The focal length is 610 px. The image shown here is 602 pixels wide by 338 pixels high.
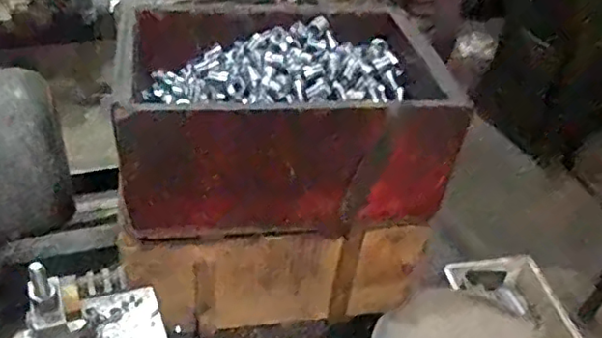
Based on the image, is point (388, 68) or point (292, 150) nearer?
point (292, 150)

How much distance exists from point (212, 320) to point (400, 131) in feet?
1.023

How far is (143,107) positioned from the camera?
1.832 feet

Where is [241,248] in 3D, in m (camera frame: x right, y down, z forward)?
(-0.068, 0.090, 0.670)

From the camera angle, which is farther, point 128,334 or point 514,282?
point 514,282

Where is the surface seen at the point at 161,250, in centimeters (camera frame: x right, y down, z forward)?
(-15.2, 8.9, 64.7)

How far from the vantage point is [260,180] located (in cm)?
62.8

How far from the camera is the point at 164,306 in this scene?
0.685 m

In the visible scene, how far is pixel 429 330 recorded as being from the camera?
605 mm

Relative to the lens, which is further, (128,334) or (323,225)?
(323,225)

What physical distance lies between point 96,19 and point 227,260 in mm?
729

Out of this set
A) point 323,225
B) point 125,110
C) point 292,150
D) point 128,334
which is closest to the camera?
point 128,334

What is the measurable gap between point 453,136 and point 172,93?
0.303 m

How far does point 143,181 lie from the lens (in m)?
0.602

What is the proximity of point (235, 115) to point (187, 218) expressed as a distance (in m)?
0.127

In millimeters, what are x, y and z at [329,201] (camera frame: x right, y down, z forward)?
(29, 37, 661)

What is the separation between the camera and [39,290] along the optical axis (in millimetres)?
460

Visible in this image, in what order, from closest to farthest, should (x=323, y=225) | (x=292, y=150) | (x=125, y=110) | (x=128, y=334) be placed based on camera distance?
(x=128, y=334) → (x=125, y=110) → (x=292, y=150) → (x=323, y=225)

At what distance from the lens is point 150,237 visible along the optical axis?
2.082 ft

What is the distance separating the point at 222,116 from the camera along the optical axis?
0.581m

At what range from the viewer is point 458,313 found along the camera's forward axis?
0.620 meters

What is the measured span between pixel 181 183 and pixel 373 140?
0.651 ft
